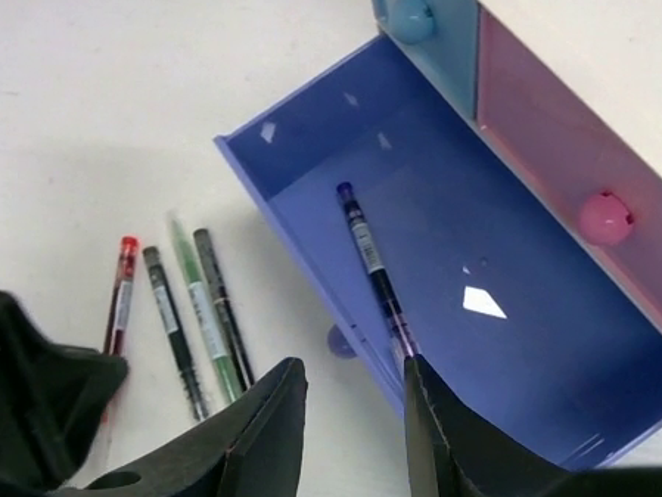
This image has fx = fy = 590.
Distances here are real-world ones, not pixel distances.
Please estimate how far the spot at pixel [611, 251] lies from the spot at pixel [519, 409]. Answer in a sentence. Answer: The distance of the spot at pixel [611, 251] from the spot at pixel [519, 409] is about 10.8 centimeters.
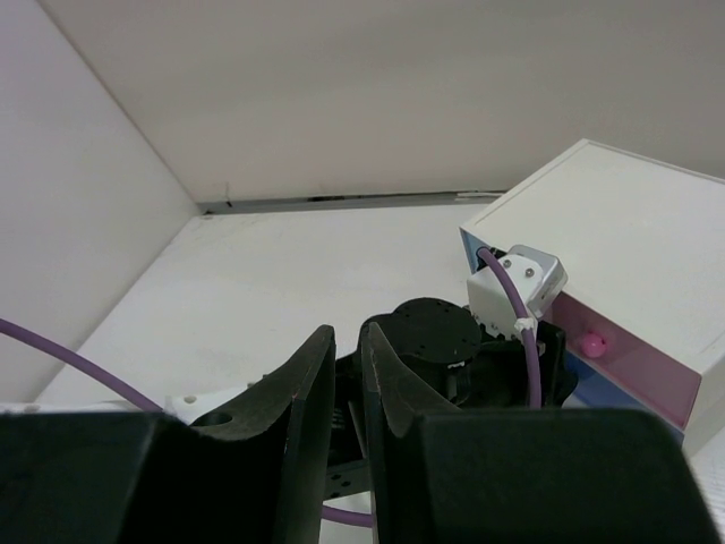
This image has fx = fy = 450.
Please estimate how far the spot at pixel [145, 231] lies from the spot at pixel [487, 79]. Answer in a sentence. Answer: The distance of the spot at pixel [145, 231] from the spot at pixel [487, 79] is about 71.6 centimeters.
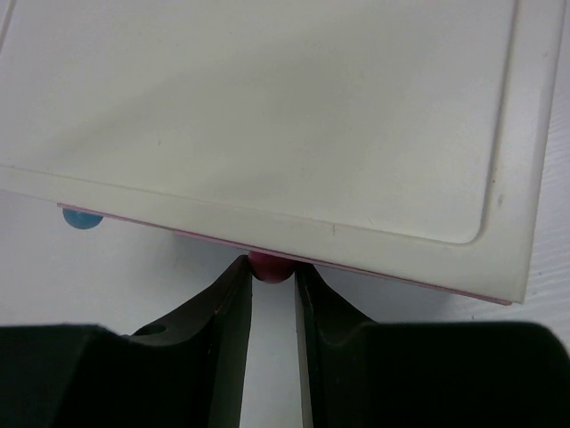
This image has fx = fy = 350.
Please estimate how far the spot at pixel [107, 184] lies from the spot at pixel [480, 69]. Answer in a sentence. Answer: The distance of the spot at pixel [107, 184] from the spot at pixel [480, 69] is about 12.0 centimeters.
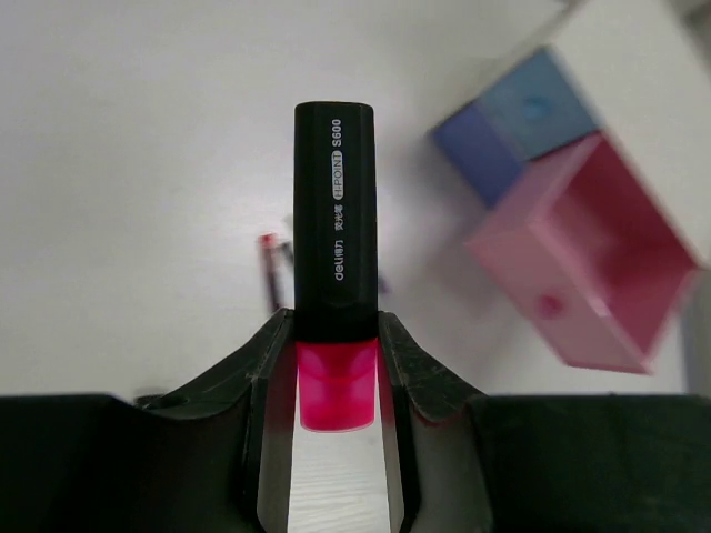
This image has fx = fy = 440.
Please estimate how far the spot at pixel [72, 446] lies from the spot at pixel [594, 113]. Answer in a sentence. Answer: The distance of the spot at pixel [72, 446] from the spot at pixel [594, 113] is about 38.2 centimeters.
